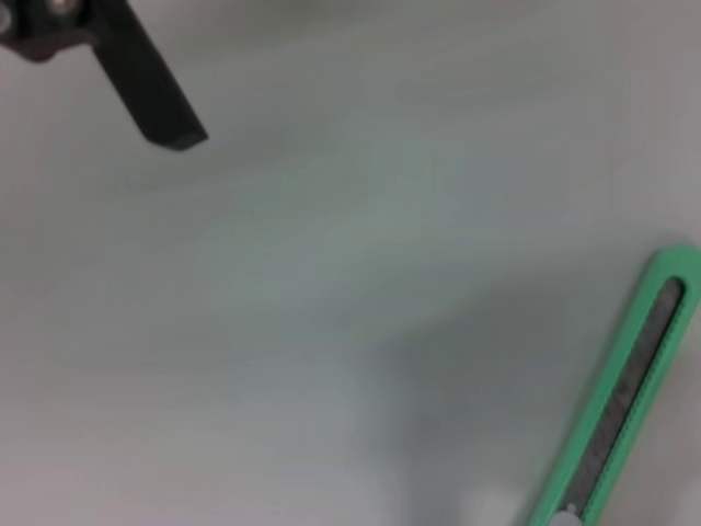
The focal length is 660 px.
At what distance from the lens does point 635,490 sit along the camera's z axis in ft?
0.615

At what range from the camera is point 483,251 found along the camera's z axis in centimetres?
19.8

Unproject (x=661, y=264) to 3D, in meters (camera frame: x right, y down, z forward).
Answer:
(0.087, 0.000, 0.191)

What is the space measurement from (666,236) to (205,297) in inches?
5.43

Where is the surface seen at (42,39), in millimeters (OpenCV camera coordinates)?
(-51, -36, 108)

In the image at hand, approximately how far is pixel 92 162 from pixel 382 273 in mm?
99

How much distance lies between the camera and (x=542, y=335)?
7.64 inches

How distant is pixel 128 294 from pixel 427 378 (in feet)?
0.314

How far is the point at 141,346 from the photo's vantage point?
205 millimetres

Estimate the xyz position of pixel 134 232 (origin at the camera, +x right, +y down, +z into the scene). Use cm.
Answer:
(-7.0, -1.0, 20.9)

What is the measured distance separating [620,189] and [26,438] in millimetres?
194

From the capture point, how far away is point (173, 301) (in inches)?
8.09

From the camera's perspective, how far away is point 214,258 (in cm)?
20.6

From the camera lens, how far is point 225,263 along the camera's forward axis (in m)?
0.205

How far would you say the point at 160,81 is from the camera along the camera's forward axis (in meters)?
0.113

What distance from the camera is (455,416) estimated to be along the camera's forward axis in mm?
194

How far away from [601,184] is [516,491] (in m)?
0.092

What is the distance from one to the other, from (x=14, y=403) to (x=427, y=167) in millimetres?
147
